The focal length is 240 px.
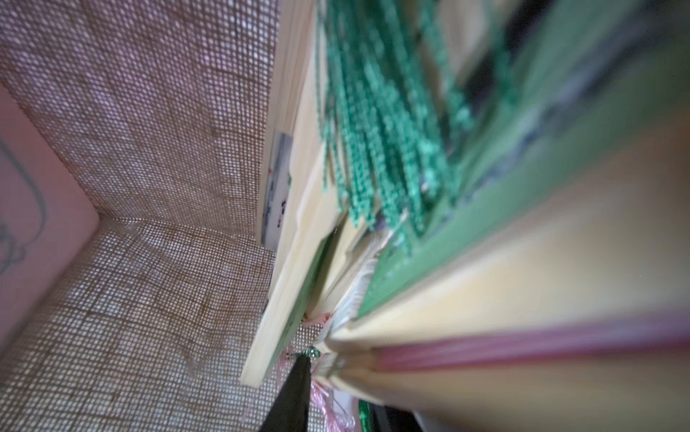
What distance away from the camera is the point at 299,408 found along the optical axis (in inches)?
2.72

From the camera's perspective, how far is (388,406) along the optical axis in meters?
0.067

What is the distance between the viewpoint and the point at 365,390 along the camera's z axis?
0.242 ft

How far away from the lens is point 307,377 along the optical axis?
0.082m
